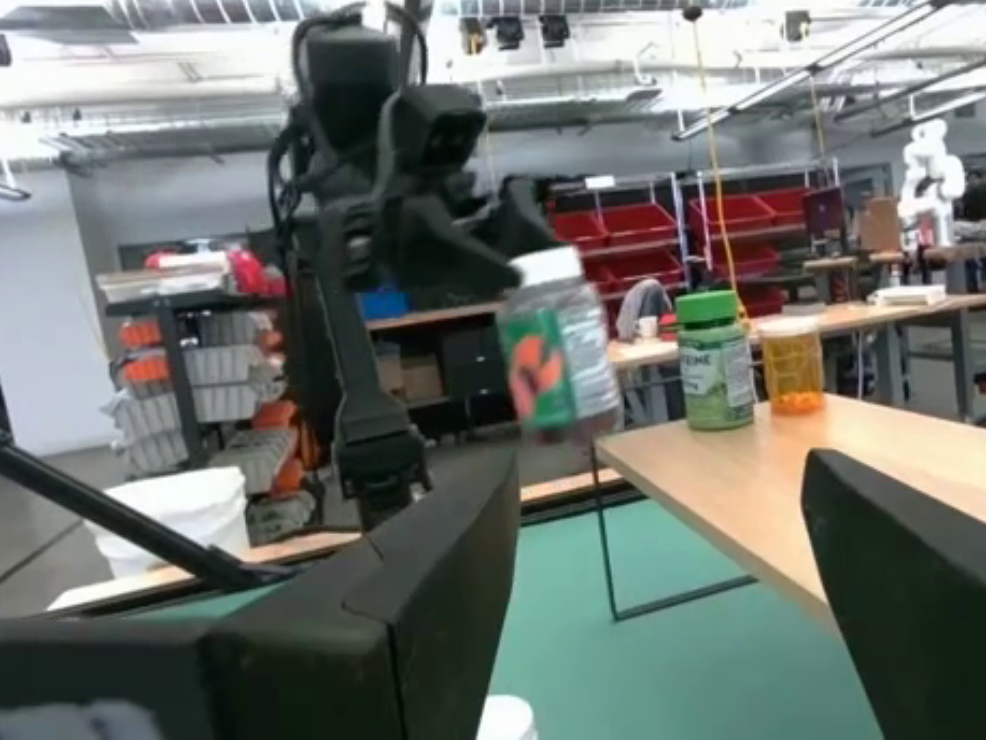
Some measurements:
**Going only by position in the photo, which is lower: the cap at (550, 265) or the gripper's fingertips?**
In the photo, the gripper's fingertips appear lower than the cap at (550, 265).

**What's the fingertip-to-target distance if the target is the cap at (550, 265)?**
Looks like 31.1 centimeters.

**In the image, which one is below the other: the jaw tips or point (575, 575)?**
In the image, point (575, 575) is below the jaw tips.

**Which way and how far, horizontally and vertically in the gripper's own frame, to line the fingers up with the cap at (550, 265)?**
Go 3.7 centimeters to the left and 3.8 centimeters down.

